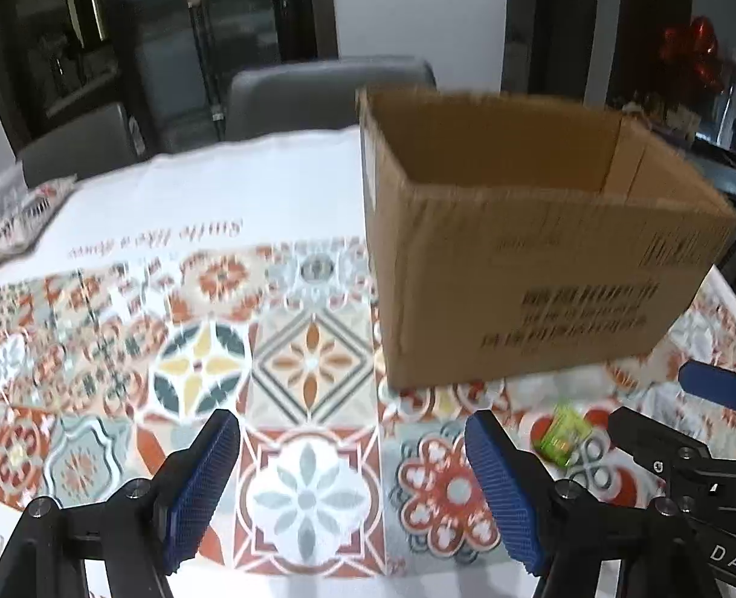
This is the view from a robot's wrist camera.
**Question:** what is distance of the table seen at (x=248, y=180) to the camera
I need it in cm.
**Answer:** About 46.6 cm from the camera.

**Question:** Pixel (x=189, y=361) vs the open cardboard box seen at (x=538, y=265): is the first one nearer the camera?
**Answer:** No

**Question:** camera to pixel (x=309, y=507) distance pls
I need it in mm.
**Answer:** 194 mm.

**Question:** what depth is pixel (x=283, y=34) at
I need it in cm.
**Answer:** Pixel (x=283, y=34) sits about 107.3 cm away.

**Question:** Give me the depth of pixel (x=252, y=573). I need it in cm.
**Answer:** Close to 16.4 cm.

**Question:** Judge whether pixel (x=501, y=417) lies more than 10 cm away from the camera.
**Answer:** Yes

